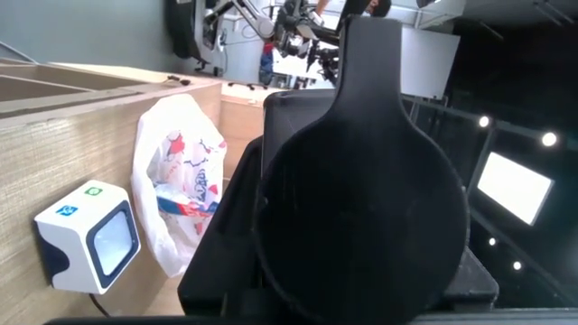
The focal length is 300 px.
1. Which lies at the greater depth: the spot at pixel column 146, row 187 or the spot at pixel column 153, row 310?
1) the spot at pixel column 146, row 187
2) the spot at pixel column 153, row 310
2
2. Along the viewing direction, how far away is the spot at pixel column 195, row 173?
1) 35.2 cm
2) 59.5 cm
2
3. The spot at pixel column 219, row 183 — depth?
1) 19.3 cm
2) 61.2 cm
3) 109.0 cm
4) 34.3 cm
2
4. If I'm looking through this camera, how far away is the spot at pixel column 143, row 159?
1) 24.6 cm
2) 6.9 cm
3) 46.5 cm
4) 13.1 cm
3
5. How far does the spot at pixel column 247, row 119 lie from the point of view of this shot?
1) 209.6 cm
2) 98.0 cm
2
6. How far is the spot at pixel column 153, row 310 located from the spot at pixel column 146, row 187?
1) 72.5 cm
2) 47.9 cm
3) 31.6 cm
3
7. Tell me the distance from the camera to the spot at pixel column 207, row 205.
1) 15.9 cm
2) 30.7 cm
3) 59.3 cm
3
